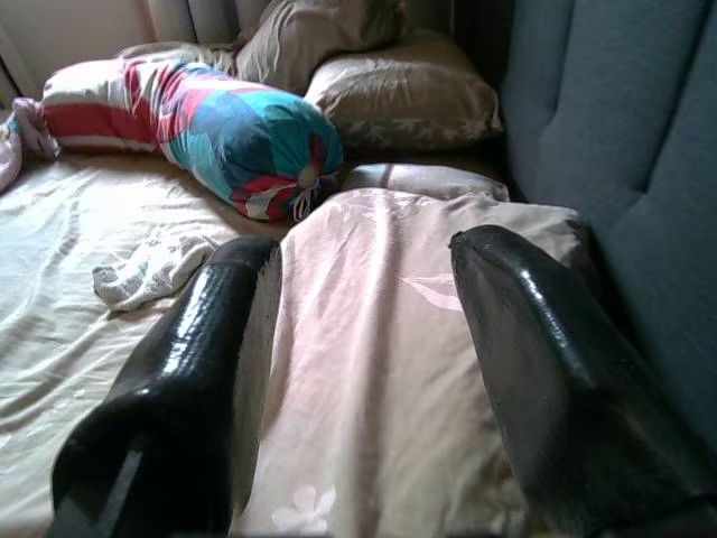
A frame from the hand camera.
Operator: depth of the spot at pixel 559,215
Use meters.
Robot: The depth is 0.50 meters.
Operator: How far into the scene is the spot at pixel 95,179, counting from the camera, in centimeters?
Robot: About 96 centimeters.
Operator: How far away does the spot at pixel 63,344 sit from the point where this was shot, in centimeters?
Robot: 58 centimeters or so.
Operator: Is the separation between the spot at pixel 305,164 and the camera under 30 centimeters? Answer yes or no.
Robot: no
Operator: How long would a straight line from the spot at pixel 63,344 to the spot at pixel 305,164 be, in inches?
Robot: My estimate is 16 inches.
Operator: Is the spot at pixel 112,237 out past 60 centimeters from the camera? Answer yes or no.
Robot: yes
